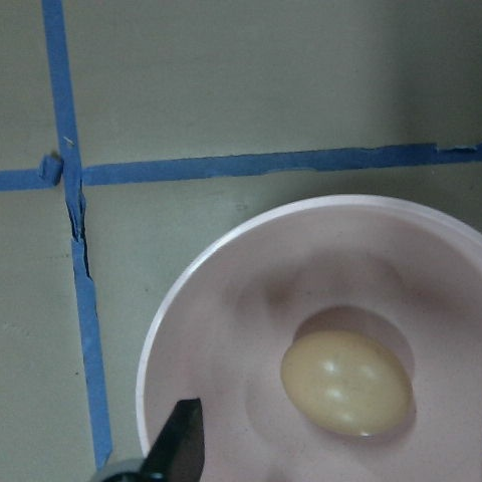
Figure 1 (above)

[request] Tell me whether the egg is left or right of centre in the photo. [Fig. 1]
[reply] Right
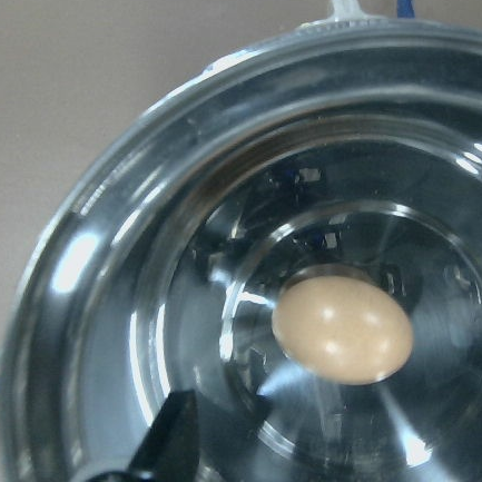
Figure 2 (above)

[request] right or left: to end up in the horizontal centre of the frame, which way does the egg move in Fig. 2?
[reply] Left
